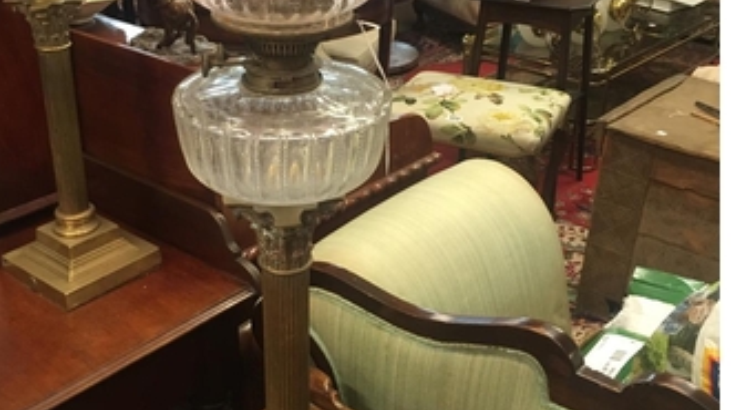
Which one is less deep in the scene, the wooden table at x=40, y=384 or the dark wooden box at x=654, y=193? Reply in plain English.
It's the wooden table.
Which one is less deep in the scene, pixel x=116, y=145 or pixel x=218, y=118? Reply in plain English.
It's pixel x=218, y=118.
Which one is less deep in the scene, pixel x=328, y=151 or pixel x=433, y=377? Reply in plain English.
It's pixel x=328, y=151.
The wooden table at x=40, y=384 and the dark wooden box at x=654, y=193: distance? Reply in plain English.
The distance is about 1.34 metres.
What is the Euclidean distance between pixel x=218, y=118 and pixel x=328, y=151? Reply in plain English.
approx 0.12 metres
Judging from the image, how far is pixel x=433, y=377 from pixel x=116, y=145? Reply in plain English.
Estimated: 0.63 metres.
